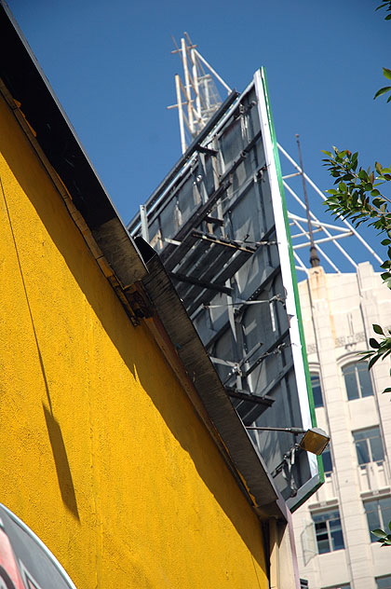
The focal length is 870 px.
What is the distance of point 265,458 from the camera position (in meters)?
12.8

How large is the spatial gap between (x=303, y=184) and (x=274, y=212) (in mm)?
38462

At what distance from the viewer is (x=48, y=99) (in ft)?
18.8

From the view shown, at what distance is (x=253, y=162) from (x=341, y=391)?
108 feet

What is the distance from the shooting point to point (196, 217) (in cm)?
1458

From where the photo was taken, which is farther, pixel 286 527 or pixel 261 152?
pixel 261 152

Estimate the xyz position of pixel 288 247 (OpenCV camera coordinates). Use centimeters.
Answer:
(146, -74, 1364)

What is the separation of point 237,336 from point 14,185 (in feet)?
30.0

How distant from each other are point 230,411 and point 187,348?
0.98m

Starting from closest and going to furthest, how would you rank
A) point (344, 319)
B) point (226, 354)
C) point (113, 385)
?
point (113, 385), point (226, 354), point (344, 319)

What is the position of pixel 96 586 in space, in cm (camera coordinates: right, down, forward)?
(-59, 175, 518)

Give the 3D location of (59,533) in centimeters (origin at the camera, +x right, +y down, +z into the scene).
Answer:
(-76, 132, 480)

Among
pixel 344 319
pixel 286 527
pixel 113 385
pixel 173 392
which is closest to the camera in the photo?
pixel 113 385

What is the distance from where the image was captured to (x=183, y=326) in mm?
7609

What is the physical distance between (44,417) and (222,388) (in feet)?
11.6

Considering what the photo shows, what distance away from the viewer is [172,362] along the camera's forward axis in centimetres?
782

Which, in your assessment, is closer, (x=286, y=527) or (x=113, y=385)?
(x=113, y=385)

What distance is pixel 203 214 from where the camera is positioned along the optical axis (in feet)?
48.0

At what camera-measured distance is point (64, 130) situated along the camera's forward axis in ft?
19.5

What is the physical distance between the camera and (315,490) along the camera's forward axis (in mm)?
11766

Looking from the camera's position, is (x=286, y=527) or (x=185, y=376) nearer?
(x=185, y=376)

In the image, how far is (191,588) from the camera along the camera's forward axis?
706 centimetres

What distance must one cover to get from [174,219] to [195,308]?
6.96 feet
